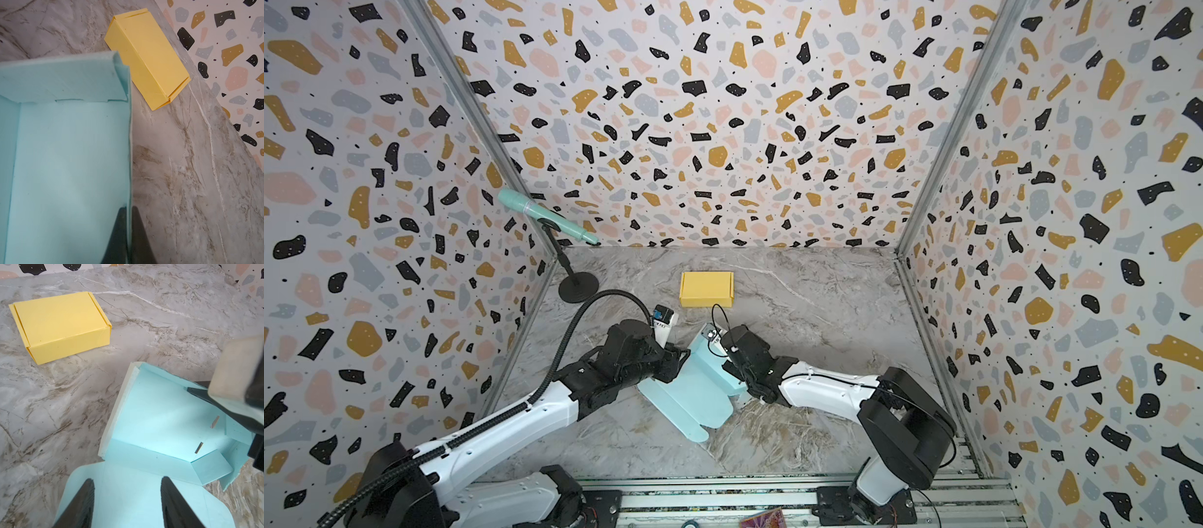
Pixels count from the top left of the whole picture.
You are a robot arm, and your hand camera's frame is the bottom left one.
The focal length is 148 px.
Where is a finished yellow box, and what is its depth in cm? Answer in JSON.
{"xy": [60, 326], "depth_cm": 26.4}
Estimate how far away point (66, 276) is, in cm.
38.6
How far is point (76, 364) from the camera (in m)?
0.29
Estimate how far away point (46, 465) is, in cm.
21.8
